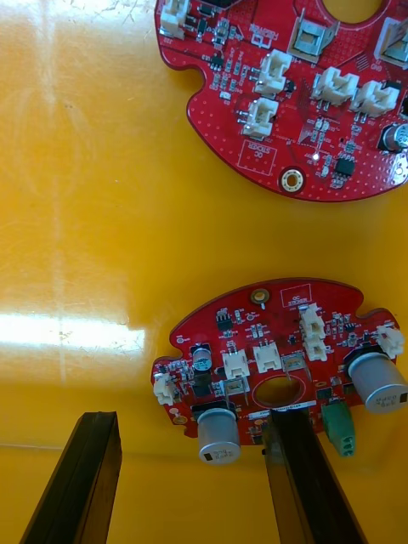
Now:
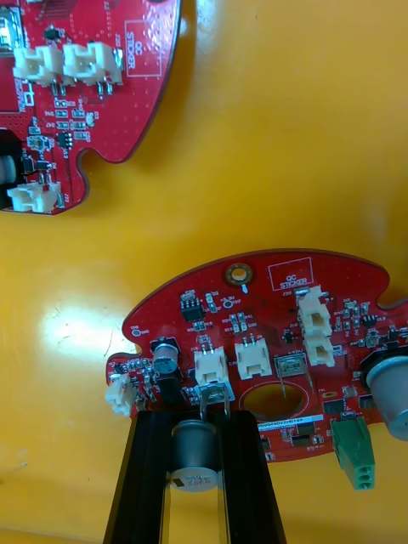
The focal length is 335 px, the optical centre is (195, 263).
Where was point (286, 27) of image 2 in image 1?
out of view
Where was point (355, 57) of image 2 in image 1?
out of view
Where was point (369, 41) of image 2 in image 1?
out of view
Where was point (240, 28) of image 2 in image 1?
out of view
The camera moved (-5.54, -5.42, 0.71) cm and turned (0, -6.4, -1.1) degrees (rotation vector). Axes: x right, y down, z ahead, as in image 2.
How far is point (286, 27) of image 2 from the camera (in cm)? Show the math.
Same point in image 1: out of view, so can't triangulate
Depth ≈ 7.2 cm
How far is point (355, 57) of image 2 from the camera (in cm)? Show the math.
Same point in image 1: out of view, so can't triangulate
Depth ≈ 7.2 cm
